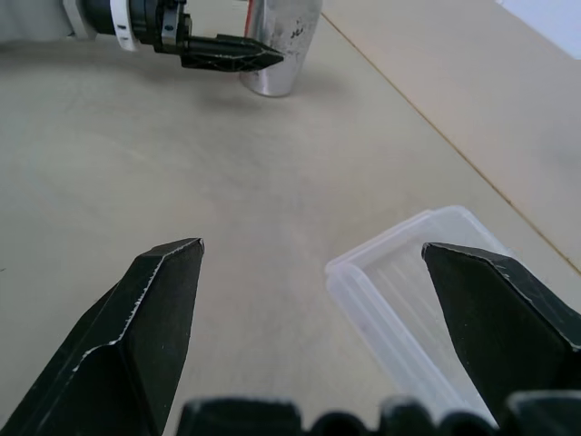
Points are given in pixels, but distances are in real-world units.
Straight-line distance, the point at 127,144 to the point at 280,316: 15.8 centimeters.
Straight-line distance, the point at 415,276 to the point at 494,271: 17.6 centimeters.
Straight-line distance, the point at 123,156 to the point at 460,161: 28.8 centimeters.
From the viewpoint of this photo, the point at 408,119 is 35.3 centimeters away.
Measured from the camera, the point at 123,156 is 24.3 centimeters away.
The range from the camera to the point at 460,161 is 33.4 centimeters.
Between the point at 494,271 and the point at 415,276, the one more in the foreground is the point at 494,271.
